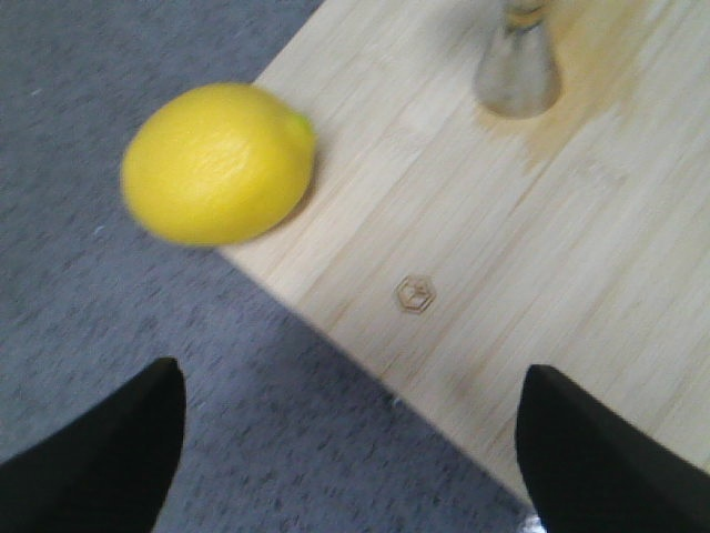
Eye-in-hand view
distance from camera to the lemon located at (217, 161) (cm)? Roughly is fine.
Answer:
21 centimetres.
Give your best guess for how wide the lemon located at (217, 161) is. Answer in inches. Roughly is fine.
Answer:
3 inches.
